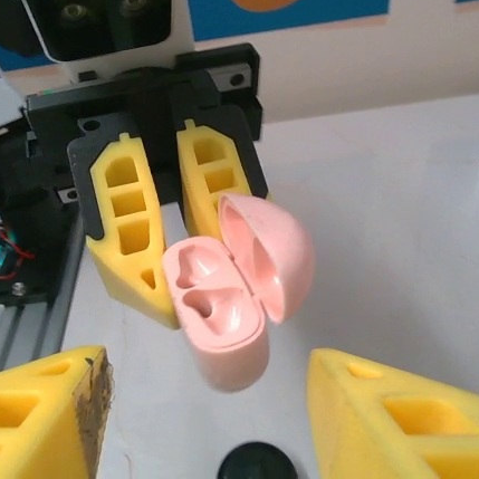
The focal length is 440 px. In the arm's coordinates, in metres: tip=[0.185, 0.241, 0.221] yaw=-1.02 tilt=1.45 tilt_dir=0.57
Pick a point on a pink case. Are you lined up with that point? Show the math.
Pink case: at (224, 291)
Where the gripper would land if lowered straight down: below the picture
Offset right in the picture: about 0.005 m
Offset up in the picture: about 0.027 m
Picture right, in the arm's axes = (cos(yaw), sin(yaw)) = (cos(-1.02), sin(-1.02)) = (0.523, -0.852)
Picture up, in the arm's axes = (-sin(yaw), cos(yaw)) = (0.852, 0.523)
Move = offset right * picture right + offset up * picture up = 0.005 * (0.523, -0.852) + 0.027 * (0.852, 0.523) = (0.026, 0.010) m
New position = tip + move = (0.185, 0.241) + (0.026, 0.010) = (0.211, 0.251) m
Distance to move = sqrt(0.026^2 + 0.010^2) = 0.028 m
Lined up (within 0.02 m)? 0.028 >= 0.02, so no
